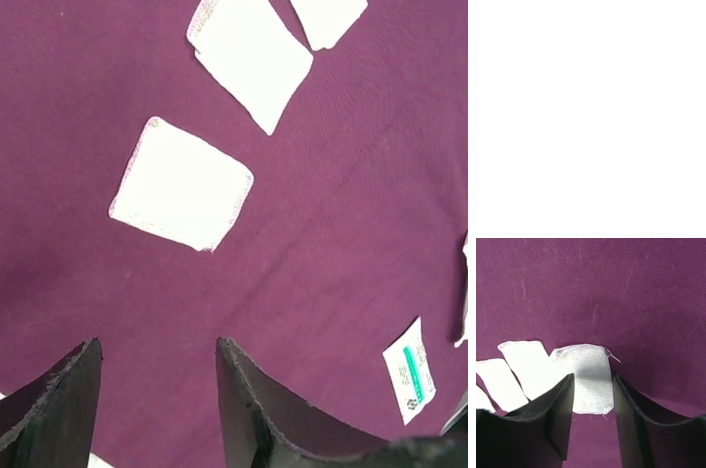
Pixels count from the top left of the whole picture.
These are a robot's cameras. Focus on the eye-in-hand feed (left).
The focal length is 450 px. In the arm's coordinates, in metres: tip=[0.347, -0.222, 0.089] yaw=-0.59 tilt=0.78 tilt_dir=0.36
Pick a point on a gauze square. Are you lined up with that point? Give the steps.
Gauze square: pixel (182, 183)
Going straight down, the gripper lands at: (86, 290)
Offset right in the picture ≈ 0.052 m
Offset up in the picture ≈ 0.048 m
Picture right, in the arm's axes = (cos(yaw), sin(yaw)) = (cos(-0.59), sin(-0.59)) = (0.831, -0.556)
Picture up, in the arm's axes = (-sin(yaw), cos(yaw)) = (0.556, 0.831)
Move = offset right × picture right + offset up × picture up = 0.052 × (0.831, -0.556) + 0.048 × (0.556, 0.831) = (0.070, 0.011) m
Goal = tip + move = (0.347, -0.222) + (0.070, 0.011) = (0.417, -0.211) m
Distance to move = √(0.070² + 0.011²) = 0.071 m
Lined up (within 0.02 m)? 0.071 ≥ 0.02, so no
